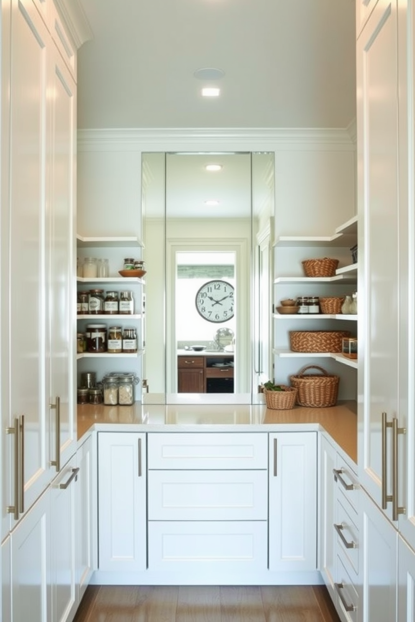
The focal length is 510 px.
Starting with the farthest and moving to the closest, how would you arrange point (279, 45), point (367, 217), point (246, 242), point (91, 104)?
point (246, 242) > point (91, 104) > point (279, 45) > point (367, 217)

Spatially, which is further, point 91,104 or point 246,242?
point 246,242

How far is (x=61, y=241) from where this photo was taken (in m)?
1.90

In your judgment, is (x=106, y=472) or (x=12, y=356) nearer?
(x=12, y=356)

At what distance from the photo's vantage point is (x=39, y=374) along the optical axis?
1569 millimetres

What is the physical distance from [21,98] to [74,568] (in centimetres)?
181

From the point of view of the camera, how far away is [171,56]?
2.29 m

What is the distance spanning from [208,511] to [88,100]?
88.5 inches

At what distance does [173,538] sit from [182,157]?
2.24 metres

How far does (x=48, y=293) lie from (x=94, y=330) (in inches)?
55.8

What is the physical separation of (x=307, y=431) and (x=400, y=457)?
1335 mm

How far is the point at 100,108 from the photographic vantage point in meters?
2.84

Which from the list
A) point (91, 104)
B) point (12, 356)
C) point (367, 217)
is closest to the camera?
point (12, 356)

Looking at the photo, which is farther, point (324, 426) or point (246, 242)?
point (246, 242)

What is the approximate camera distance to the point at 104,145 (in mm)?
3240

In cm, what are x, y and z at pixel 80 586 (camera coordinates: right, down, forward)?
(-56, 121, 223)

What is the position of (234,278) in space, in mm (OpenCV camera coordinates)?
(170, -208, 3266)

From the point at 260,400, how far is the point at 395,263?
6.76 feet

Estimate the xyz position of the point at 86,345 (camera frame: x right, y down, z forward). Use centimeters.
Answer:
(-74, 21, 312)

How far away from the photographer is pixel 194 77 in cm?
248

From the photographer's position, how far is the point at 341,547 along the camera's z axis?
2.13 m

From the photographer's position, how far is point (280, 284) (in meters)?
3.25

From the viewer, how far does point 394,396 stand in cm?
132
